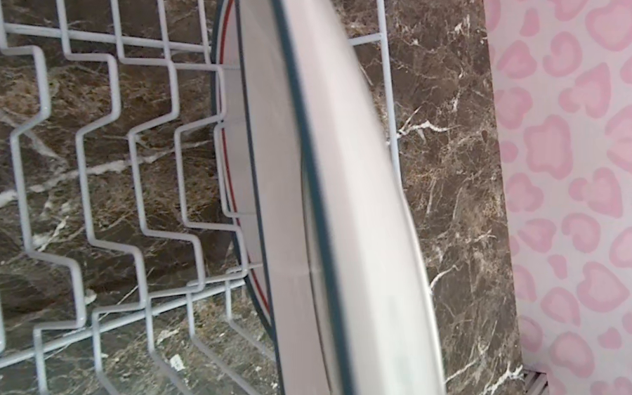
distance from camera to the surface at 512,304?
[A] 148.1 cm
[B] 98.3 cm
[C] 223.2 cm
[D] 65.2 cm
D
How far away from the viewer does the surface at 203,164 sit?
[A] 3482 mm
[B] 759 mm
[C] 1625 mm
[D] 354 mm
D
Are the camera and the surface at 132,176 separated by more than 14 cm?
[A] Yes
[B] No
A
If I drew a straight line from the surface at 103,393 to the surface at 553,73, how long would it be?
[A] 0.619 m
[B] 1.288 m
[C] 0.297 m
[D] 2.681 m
A
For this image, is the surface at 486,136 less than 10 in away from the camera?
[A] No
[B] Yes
A
